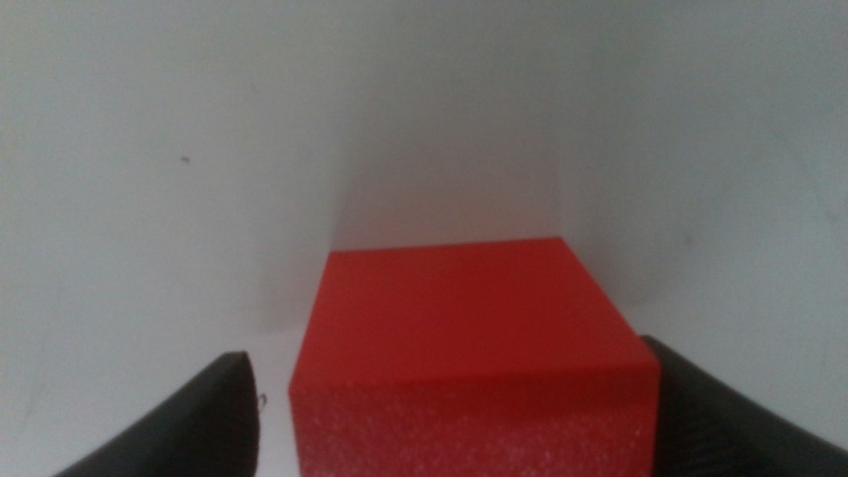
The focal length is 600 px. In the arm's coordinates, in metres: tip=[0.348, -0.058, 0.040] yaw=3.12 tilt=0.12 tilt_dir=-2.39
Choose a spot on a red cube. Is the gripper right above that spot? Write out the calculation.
Red cube: pixel (472, 351)
Where the gripper would land: (443, 395)
Offset right in the picture ~ 0.003 m
Offset up in the picture ~ 0.019 m
Picture right, in the arm's axes = (cos(yaw), sin(yaw)) = (cos(3.12), sin(3.12)) = (-1.000, 0.022)
Picture up, in the arm's axes = (-sin(yaw), cos(yaw)) = (-0.022, -1.000)
Move = offset right * picture right + offset up * picture up = 0.003 * (-1.000, 0.022) + 0.019 * (-0.022, -1.000) = (-0.003, -0.019) m
Target = tip + move = (0.348, -0.058) + (-0.003, -0.019) = (0.345, -0.077) m
Length of the move = sqrt((-0.003)**2 + (-0.019)**2) = 0.019 m
Lined up (within 0.02 m)? 0.019 < 0.02, so yes
